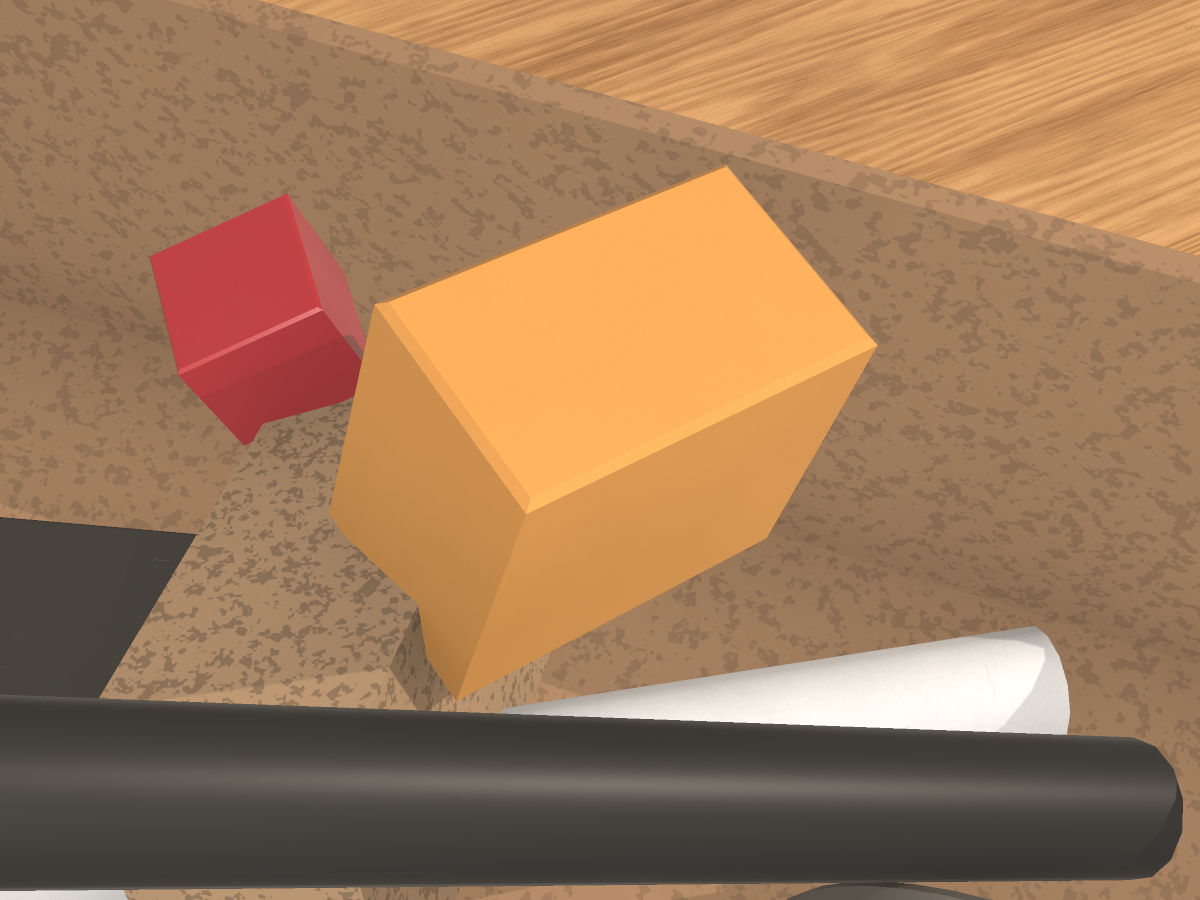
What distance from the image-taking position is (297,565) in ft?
1.07

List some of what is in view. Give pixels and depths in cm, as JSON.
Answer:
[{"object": "cube", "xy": [260, 318], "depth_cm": 33.7}]

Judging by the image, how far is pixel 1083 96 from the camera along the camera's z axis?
528 millimetres

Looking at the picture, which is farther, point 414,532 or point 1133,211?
point 1133,211

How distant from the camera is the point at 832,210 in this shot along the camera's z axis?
1.158ft

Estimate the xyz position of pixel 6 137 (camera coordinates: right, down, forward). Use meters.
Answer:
(-0.129, -0.068, 0.424)

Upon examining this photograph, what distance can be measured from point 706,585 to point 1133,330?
123 mm

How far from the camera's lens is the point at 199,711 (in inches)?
10.28

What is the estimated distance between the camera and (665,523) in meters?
0.31

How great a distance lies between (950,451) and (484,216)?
10.5cm

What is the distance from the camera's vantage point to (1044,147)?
1.695 feet

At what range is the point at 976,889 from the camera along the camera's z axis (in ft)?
1.30

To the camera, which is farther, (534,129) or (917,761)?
(534,129)

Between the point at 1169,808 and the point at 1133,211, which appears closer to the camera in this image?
the point at 1169,808

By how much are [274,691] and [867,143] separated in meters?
0.27

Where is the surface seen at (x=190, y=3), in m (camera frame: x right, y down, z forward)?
(-0.077, -0.084, 0.370)

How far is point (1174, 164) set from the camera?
0.51 metres

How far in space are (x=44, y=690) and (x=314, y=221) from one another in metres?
0.11
